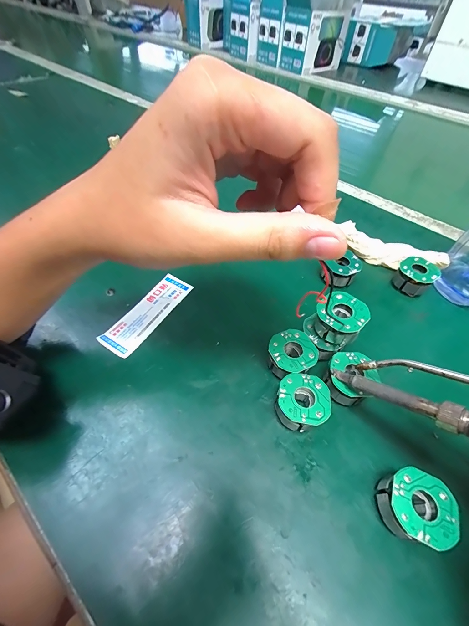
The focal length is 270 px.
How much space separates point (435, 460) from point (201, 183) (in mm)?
196

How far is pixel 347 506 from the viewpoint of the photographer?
0.481ft

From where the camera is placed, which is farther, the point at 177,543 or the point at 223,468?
the point at 223,468

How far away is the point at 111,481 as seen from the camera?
148 mm

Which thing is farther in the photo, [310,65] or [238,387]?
[310,65]

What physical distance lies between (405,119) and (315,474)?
3.150 ft

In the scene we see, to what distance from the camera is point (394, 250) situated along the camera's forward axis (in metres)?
0.259

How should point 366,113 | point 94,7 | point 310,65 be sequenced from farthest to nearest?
point 94,7
point 366,113
point 310,65

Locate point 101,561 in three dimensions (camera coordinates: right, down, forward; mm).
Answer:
(-62, 116, 128)

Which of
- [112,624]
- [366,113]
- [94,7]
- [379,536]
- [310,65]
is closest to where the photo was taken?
[112,624]

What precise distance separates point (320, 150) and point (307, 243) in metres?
0.029

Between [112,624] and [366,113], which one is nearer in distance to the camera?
[112,624]

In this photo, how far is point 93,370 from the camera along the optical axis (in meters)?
0.189

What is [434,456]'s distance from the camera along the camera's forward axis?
0.535 ft

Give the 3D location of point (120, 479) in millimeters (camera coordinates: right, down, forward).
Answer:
(-62, 90, 149)

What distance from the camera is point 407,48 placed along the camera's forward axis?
767 mm

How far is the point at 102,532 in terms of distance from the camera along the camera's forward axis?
135 millimetres

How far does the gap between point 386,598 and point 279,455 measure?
0.073 metres

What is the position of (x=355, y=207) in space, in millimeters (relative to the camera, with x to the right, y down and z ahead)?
(145, -125, 328)

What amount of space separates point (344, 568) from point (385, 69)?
1126 millimetres

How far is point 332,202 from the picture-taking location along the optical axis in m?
0.098

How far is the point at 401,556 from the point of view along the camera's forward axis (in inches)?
5.29

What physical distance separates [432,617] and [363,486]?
5.3cm
